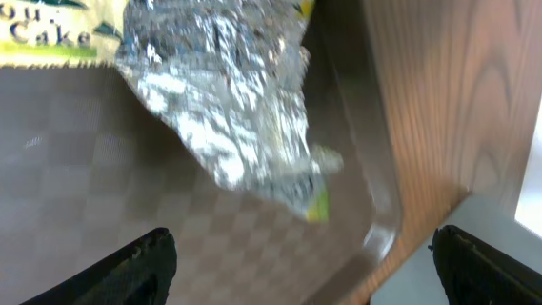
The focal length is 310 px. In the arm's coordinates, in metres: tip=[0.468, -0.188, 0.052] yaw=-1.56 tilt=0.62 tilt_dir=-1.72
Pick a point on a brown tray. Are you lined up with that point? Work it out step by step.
Brown tray: at (102, 179)
Going straight down, the gripper lands at: (225, 154)
Offset right in the image ≈ -0.046 m
Offset up in the image ≈ 0.005 m, ignoring height (the point only appears below the landing spot because of the viewpoint)
Image right, in the arm's axes = (cos(yaw), sin(yaw)) = (cos(-1.56), sin(-1.56)) = (0.011, -1.000)
Image up, in the arm's axes = (-sin(yaw), cos(yaw)) = (1.000, 0.011)
Move = offset right * image right + offset up * image up = -0.046 * (0.011, -1.000) + 0.005 * (1.000, 0.011) = (0.004, 0.046) m
Goal = tip + move = (0.468, -0.188) + (0.004, 0.046) = (0.472, -0.142) m
Length of the move = sqrt(0.004^2 + 0.046^2) = 0.046 m
Lined up (within 0.02 m)? 0.046 >= 0.02, so no
